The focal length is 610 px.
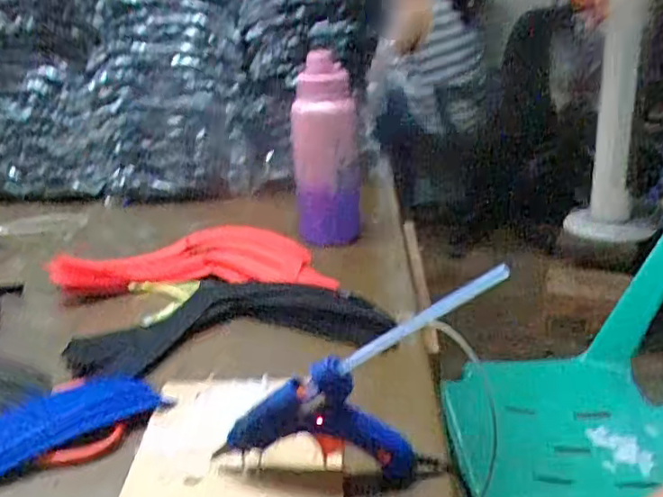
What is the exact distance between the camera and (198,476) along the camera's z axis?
44.5 cm

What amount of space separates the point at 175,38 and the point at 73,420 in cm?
59.4

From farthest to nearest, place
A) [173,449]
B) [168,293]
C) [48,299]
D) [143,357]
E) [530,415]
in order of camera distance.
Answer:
[530,415] → [48,299] → [168,293] → [143,357] → [173,449]

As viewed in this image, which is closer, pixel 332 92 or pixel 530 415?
pixel 332 92

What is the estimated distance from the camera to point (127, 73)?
0.938 meters

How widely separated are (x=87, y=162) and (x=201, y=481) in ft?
2.330

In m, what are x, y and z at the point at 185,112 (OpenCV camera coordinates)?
(-0.234, -0.217, 0.975)

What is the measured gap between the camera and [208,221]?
1082mm

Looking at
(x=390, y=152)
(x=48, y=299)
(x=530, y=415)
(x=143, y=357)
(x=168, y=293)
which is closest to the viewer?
(x=143, y=357)

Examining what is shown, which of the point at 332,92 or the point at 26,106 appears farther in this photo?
the point at 26,106

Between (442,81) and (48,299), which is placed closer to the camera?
(48,299)

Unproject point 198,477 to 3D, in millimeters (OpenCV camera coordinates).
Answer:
(-97, 167, 444)

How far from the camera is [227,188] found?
1060 millimetres

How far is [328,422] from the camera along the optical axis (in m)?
0.422

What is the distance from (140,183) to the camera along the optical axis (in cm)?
101.5

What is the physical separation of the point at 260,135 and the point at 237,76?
0.416 feet

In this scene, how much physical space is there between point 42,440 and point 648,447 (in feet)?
2.722

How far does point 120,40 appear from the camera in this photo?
920 millimetres

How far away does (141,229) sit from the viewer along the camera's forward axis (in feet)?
3.548

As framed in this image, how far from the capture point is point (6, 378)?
1.719ft

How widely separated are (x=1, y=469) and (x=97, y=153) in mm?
651

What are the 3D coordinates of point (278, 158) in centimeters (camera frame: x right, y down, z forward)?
(-8.9, -15.4, 103.6)

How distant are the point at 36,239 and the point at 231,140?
1.106 feet
